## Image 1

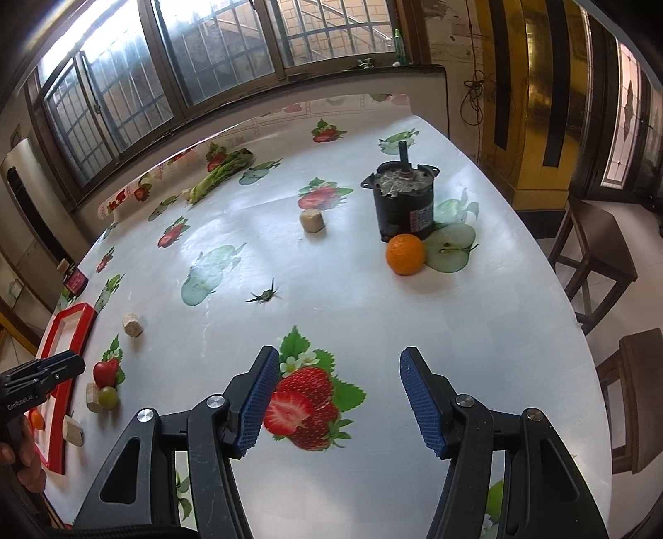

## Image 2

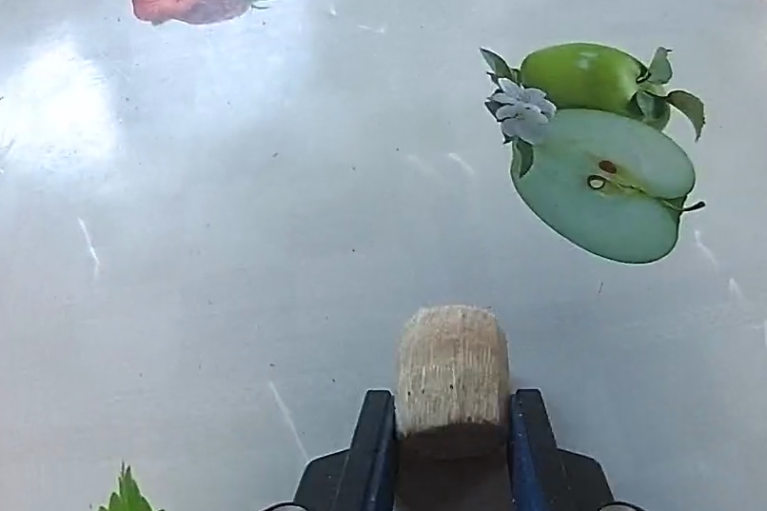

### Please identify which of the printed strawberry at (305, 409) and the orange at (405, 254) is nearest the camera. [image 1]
The printed strawberry.

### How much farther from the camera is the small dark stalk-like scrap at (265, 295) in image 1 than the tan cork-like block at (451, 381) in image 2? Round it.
12cm.

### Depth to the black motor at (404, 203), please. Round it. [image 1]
21cm.

